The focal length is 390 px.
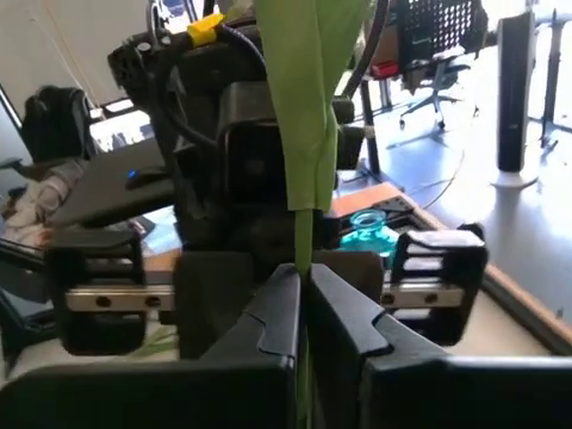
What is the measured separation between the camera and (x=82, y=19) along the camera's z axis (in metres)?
2.494

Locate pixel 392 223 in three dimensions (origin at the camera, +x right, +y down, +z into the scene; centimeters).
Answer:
(19.3, 1.6, 70.7)

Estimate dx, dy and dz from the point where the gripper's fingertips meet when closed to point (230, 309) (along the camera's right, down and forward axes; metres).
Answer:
(-0.028, 0.018, 0.037)

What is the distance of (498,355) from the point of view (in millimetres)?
449

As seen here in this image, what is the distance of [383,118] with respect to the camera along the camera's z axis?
3.510 metres

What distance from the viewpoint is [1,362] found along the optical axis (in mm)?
602

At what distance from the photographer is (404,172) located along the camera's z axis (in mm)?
2745

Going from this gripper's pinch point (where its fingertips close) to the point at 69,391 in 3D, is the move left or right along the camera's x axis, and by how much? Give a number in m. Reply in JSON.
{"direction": "left", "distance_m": 0.027}

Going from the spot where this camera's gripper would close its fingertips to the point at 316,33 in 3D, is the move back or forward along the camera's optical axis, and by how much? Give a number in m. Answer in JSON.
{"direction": "back", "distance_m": 0.021}

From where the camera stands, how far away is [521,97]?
2.101 metres

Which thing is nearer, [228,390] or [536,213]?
[228,390]

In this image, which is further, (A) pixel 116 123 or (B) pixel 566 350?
(A) pixel 116 123

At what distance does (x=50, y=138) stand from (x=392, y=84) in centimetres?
282.6

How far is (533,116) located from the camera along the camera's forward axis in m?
2.861

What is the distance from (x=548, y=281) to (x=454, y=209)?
0.692 m

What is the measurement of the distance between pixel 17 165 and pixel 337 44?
9.194 ft

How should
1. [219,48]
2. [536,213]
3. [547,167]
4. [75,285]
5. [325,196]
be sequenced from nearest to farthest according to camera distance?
[325,196], [75,285], [219,48], [536,213], [547,167]

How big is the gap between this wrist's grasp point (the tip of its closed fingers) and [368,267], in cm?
4.9

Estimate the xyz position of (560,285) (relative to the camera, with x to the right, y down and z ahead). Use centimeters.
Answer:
(112.7, 29.2, 161.0)

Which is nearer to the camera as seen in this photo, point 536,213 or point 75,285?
point 75,285

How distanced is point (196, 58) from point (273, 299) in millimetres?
142

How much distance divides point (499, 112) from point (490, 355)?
214.3cm

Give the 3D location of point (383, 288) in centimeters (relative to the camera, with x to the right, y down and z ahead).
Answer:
(3.9, 3.0, 15.6)

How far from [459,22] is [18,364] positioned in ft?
7.690

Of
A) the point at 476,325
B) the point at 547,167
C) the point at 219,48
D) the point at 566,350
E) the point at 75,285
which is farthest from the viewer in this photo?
the point at 547,167

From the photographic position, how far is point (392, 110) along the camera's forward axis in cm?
348.4

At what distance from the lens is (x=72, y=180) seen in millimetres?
1400
